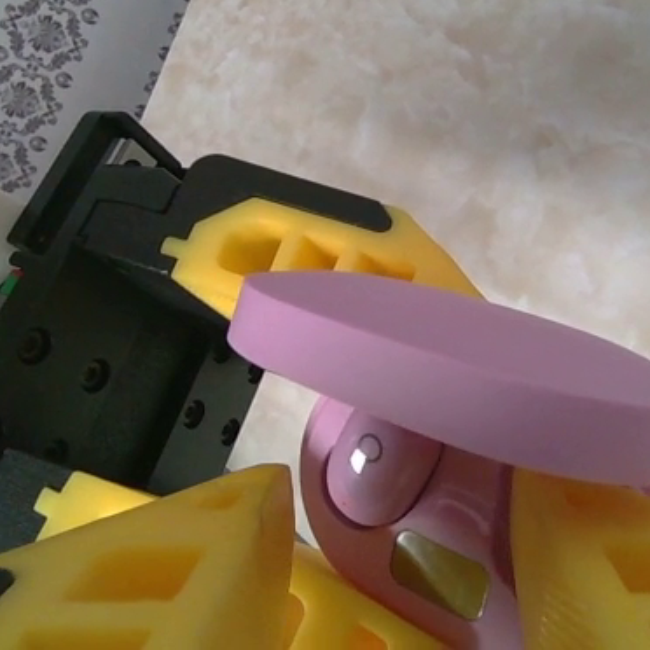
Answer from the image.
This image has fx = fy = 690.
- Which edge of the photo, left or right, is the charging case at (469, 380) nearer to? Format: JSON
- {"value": "right"}
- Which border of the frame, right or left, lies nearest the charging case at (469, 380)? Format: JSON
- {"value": "right"}
